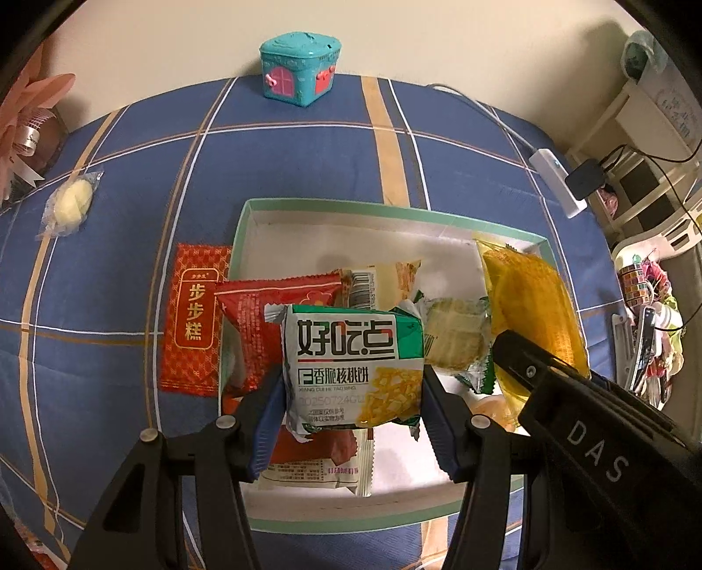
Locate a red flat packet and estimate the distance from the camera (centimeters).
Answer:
(193,316), 17.0 centimeters

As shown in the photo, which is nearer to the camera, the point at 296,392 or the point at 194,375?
the point at 296,392

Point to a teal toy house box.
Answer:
(301, 66)

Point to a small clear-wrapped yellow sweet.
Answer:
(73, 202)

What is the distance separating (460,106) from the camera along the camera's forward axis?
1.065ft

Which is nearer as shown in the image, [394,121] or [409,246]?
[409,246]

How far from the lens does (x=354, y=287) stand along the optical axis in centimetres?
16.5

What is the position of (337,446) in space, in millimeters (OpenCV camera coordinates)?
(-7, 77, 128)

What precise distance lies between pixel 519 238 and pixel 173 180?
35.3 centimetres

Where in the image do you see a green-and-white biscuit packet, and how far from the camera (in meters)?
(353, 368), 0.106 meters

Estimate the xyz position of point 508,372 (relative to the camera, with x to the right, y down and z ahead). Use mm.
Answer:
(73, 33, 106)

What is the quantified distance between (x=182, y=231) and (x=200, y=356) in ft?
0.366

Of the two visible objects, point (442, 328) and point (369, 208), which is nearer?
point (442, 328)

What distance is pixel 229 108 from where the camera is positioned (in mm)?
248

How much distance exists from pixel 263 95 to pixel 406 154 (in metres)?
0.206

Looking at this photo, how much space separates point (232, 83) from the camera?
26.9 cm

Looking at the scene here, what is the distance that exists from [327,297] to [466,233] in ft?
0.501

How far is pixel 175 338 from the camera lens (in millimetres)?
164

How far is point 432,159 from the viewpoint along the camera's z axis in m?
0.263

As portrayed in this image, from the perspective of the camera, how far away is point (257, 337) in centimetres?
13.5

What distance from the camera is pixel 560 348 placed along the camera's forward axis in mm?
98
